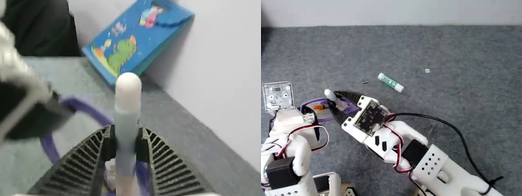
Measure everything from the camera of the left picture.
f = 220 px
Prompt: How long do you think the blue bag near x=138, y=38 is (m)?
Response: close to 0.251 m

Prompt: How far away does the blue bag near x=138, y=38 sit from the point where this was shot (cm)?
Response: Approximately 55.5 cm.

